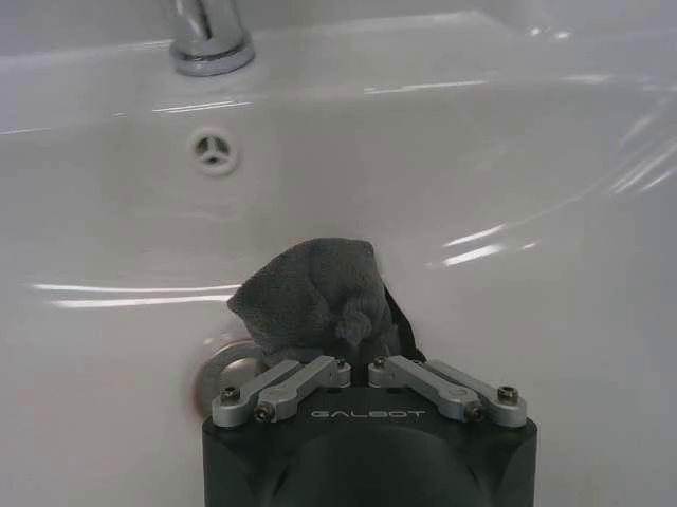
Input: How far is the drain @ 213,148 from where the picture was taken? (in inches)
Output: It's about 9.1 in away.
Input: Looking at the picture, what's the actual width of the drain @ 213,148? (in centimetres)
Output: It's about 2.7 cm across.
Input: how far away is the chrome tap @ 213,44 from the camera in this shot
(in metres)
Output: I'd say 0.236 m.
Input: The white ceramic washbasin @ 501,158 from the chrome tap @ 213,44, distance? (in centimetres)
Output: Best guess: 17.9 cm.
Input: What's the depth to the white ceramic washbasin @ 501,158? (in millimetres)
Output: About 239 mm from the camera.
